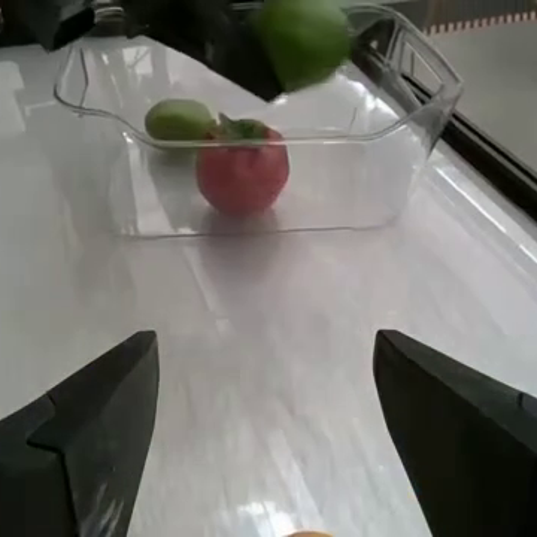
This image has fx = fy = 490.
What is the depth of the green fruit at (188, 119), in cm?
41.0
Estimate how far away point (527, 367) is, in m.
0.284
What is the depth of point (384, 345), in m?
0.101
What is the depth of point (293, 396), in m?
0.270
